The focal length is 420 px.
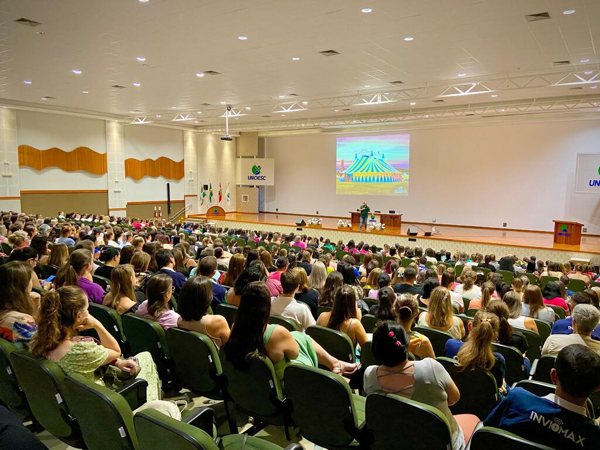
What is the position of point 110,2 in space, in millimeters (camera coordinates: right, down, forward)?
(-2793, -3285, 6250)

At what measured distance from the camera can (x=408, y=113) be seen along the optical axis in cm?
1586

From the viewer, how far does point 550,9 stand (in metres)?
6.28

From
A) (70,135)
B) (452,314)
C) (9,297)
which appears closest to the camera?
(9,297)

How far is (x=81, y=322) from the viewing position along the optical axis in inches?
95.9

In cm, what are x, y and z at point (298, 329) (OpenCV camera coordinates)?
(-1, 81, 329)

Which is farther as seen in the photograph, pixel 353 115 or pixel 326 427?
pixel 353 115

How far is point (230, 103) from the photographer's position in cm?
1504

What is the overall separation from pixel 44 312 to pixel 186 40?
7.01 m

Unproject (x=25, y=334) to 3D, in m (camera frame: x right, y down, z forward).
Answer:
(-1.75, 0.70, 2.71)

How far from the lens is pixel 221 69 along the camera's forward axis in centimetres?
1024

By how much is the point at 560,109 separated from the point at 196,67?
40.5 feet

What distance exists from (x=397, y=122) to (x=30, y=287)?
17.9 metres

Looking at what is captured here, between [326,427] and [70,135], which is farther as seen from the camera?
[70,135]

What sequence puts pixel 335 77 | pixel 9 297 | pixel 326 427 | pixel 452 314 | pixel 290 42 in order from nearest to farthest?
pixel 326 427
pixel 9 297
pixel 452 314
pixel 290 42
pixel 335 77

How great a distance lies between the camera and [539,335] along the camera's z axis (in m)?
4.20

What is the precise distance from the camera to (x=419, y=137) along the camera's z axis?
62.7ft

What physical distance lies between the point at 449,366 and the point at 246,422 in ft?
4.79

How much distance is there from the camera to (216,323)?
2.91 meters

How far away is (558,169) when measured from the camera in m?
16.1

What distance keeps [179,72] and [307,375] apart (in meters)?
10.00

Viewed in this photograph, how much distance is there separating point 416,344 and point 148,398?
1.75 m

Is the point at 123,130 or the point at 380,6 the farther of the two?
the point at 123,130
